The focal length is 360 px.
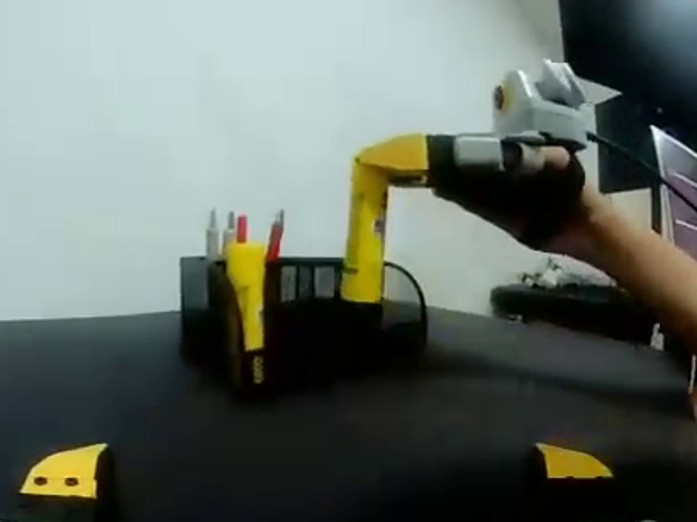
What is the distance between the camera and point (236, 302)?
0.837 feet

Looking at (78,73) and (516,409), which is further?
(78,73)

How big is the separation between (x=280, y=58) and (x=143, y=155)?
0.357 metres

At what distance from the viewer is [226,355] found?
265mm

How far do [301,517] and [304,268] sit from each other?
0.795 ft

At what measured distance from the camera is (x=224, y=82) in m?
0.591

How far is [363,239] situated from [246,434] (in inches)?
5.86

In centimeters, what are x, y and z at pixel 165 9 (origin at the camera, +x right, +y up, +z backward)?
(-32.4, 48.7, -48.7)

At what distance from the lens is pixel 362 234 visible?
24.9cm

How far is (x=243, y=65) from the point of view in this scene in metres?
0.612

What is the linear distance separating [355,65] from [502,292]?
96.5 centimetres

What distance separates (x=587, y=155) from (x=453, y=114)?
1.397 metres

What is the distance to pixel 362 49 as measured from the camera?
31.72 inches

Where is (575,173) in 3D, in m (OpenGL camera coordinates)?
(0.169, 0.067, -0.222)

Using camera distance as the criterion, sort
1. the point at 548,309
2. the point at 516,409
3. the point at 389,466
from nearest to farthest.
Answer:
the point at 389,466, the point at 516,409, the point at 548,309

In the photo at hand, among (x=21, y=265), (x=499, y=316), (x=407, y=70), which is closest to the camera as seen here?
(x=21, y=265)

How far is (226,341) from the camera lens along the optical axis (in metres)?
0.263

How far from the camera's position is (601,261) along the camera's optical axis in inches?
9.84

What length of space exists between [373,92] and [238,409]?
821 mm

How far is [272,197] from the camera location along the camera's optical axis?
0.681m

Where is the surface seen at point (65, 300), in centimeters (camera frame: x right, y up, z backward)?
(-44.0, -5.3, -43.1)

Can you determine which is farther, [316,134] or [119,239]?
[316,134]
